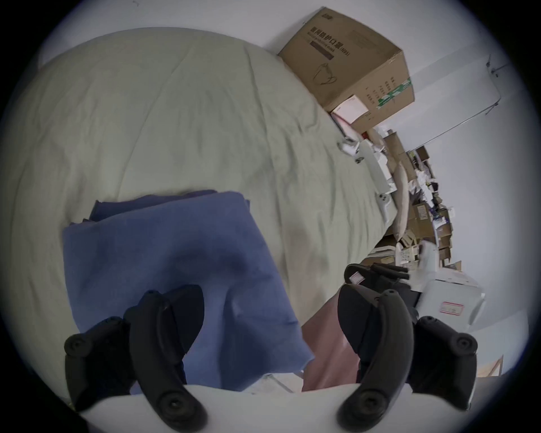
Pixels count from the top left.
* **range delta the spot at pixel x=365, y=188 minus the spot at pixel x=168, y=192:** 14.3 inches.
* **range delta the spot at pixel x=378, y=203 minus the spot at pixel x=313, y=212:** 10.6 inches.
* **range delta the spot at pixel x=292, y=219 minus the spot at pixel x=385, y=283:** 3.6 inches.
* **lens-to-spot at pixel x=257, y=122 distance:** 11.4 inches.
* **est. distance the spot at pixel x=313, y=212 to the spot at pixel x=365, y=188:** 14.6 inches.
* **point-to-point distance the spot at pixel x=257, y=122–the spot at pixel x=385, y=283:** 14.0 inches.
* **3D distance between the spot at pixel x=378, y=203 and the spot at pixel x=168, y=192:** 27.2 inches.
